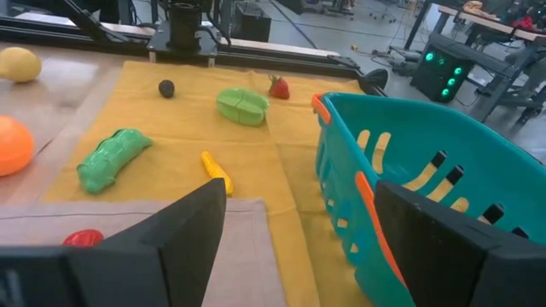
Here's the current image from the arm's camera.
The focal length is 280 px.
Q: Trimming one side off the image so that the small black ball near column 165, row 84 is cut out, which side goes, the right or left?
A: Left.
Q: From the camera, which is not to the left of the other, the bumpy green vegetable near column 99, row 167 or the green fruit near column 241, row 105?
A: The green fruit.
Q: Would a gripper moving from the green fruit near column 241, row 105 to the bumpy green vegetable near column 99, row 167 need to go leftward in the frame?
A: Yes.
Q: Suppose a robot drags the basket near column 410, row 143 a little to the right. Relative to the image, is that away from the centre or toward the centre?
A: Away from the centre.
